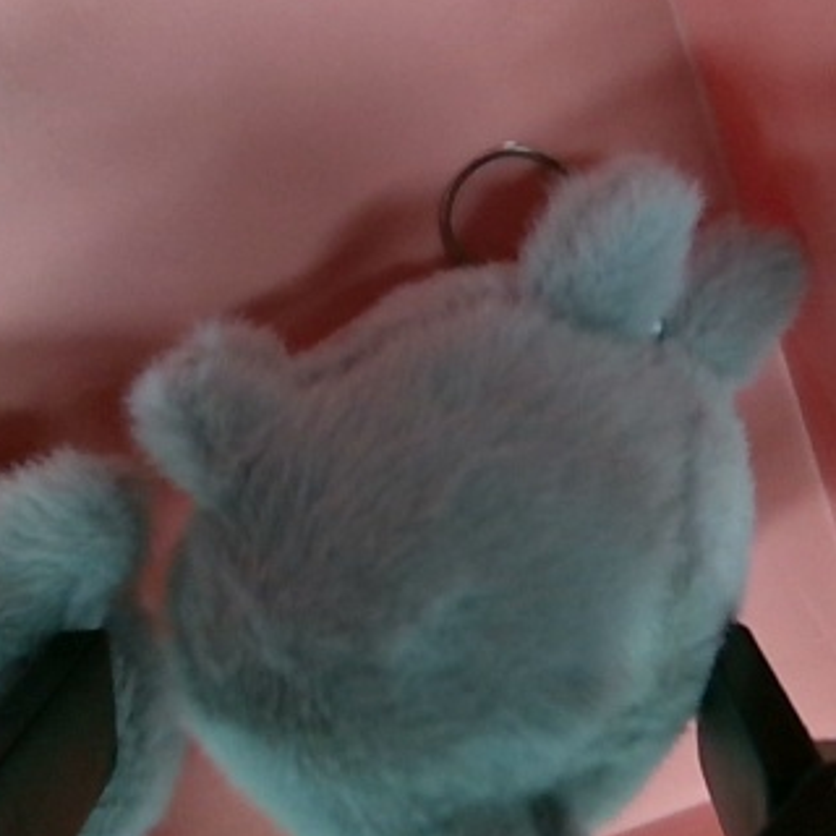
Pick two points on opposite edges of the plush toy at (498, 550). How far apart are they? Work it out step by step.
True span ≈ 7.9 cm
Opposite edges: (173, 613), (750, 502)
Span in pixels = √((750 - 173)² + (613 - 502)²) = 588 px
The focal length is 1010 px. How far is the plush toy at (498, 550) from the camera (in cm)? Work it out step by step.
Distance = focal length × true span / span in pixels = 1010 × 7.9 / 588 = 13.6 cm
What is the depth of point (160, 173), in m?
0.160
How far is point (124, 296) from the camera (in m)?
0.168
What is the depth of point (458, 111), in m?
0.161
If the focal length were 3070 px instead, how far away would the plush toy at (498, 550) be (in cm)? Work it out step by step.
Distance = focal length × true span / span in pixels = 3070 × 7.9 / 588 = 41.2 cm
